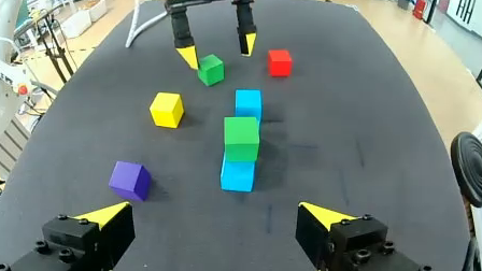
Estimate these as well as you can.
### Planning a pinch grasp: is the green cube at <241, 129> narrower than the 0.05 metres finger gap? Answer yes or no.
yes

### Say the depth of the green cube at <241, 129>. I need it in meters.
0.197 metres

